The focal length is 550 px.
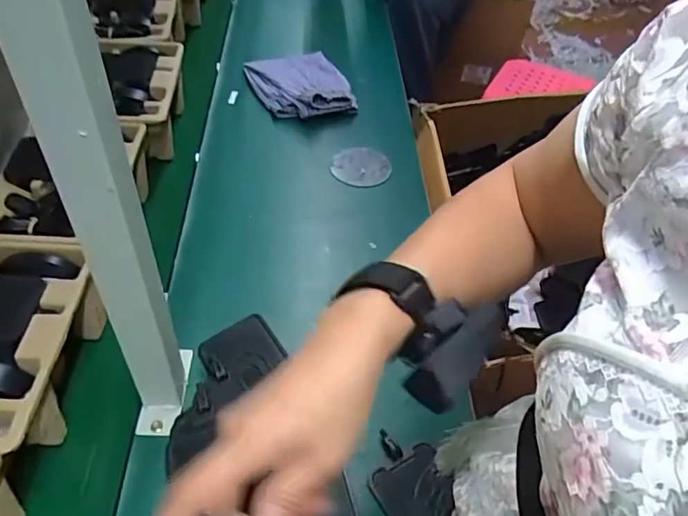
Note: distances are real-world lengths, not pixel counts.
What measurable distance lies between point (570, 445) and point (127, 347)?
38.4 cm

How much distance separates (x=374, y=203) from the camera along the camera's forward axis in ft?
2.729

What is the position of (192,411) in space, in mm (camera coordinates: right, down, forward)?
(-151, 153, 549)

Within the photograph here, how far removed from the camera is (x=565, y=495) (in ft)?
0.716

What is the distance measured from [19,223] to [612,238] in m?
0.586

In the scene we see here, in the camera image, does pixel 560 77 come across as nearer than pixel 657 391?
No

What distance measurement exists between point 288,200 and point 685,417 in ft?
2.134

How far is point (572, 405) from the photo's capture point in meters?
0.218

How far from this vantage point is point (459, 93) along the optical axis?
2063 mm

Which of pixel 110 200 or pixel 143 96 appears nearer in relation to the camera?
pixel 110 200

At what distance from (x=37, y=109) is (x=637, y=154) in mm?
307

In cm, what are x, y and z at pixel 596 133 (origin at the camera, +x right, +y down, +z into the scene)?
(12.6, -6.2, 27.4)

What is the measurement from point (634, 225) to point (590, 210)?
0.101 metres

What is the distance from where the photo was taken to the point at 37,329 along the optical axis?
1.627 ft

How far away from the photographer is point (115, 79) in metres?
0.791

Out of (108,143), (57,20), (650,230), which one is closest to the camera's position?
(650,230)

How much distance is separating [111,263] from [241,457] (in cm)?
21.0

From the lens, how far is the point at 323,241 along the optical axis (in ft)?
2.461

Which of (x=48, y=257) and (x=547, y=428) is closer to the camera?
(x=547, y=428)

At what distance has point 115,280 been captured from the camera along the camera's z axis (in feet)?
1.376

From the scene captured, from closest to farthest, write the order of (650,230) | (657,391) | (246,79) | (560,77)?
(657,391) < (650,230) < (246,79) < (560,77)

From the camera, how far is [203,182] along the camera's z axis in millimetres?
783

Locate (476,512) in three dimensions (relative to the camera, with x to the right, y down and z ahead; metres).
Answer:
(0.088, 0.169, 0.366)
